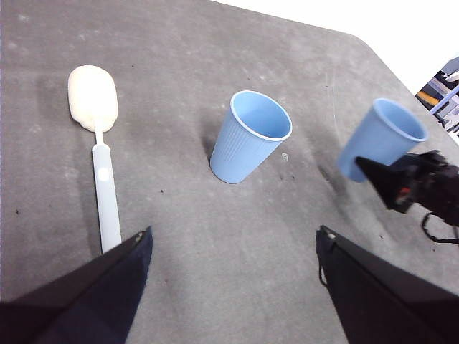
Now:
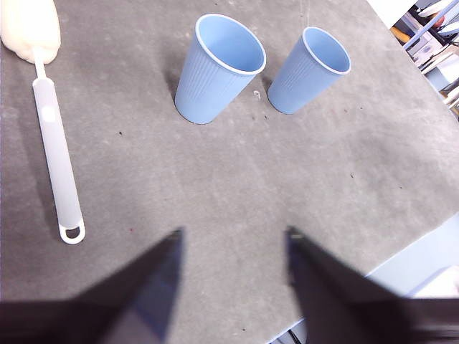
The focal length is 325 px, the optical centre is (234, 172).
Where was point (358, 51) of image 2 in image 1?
hidden
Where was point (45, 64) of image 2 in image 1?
[103, 132]
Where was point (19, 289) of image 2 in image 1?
hidden
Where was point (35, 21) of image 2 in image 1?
[99, 99]
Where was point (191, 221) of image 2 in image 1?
[221, 275]
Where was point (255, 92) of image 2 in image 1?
[283, 155]
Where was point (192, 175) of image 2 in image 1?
[223, 230]
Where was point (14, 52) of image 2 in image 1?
[79, 123]
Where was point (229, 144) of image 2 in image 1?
[258, 202]
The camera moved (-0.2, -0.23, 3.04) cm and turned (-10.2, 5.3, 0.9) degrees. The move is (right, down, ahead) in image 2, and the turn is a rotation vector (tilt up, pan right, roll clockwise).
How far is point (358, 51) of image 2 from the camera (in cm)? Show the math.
Same point in image 1: hidden, so can't triangulate
Depth ~ 74.9 cm
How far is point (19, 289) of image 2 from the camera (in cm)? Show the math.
Same point in image 1: hidden, so can't triangulate
Depth ~ 24.5 cm
